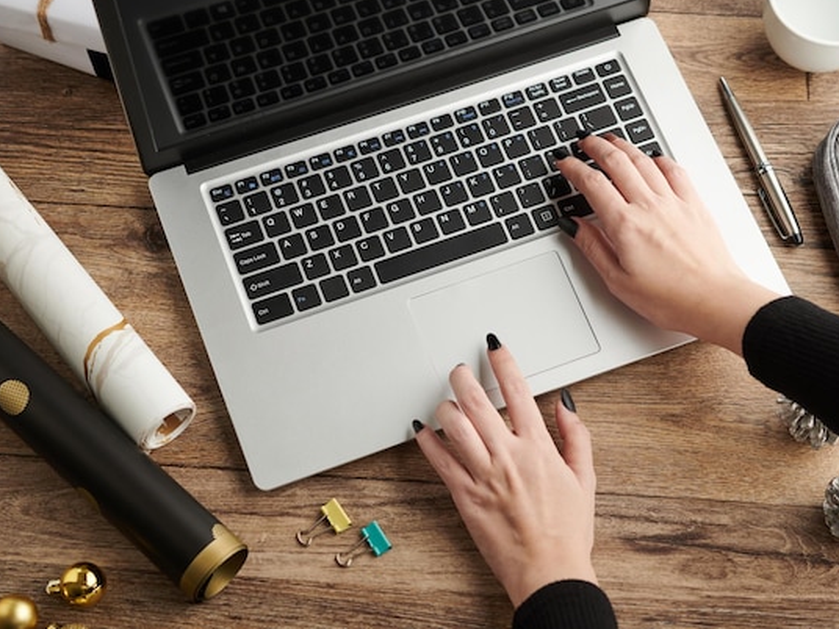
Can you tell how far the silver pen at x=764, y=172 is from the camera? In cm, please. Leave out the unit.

114.4

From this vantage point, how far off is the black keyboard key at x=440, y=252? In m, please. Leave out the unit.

1.107

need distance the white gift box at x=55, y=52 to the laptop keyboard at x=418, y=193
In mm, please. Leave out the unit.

289

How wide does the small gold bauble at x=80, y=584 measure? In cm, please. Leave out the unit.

2.8

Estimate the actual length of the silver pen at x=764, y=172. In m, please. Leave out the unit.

0.129

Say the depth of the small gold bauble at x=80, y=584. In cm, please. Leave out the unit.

103.0

